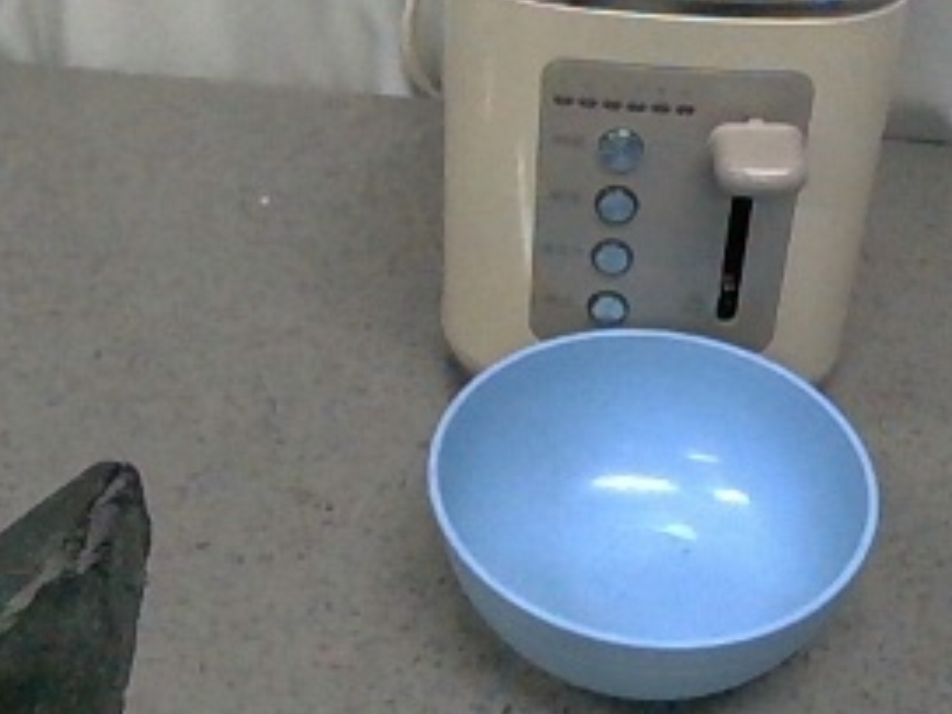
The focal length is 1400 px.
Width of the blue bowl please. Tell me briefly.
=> 0.129 m or so.
